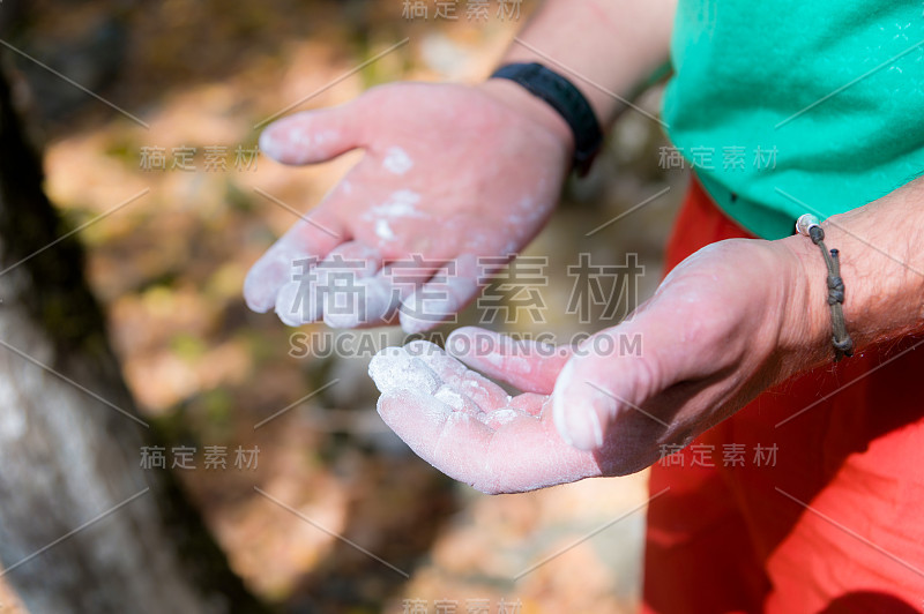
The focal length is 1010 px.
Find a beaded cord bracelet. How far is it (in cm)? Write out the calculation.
Location: (834, 285)
Edge pixels: (812, 215), (849, 357)
Size in the image = √((849 − 812)² + (357 − 215)²) = 147 px
Physical size ≈ 5.4 cm
Distance from the camera = focal length × physical size / size in the image = 1010 × 5.4 / 147 = 37.1 cm
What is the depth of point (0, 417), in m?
0.538
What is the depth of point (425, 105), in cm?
53.9
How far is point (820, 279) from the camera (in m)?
0.368
